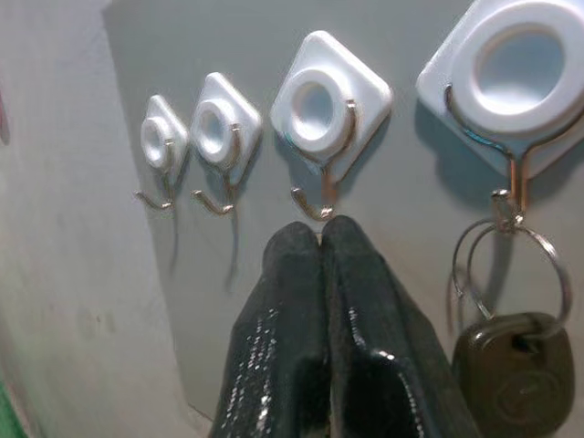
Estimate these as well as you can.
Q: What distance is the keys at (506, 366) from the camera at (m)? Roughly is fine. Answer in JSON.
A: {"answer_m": 0.09}
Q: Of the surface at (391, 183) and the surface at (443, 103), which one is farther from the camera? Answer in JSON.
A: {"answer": "surface at (391, 183)"}
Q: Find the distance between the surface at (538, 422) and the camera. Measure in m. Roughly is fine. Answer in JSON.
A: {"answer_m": 0.09}
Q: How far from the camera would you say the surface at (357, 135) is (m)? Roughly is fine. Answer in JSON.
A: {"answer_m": 0.12}
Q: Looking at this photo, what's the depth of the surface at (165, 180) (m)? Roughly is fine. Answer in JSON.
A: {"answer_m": 0.21}
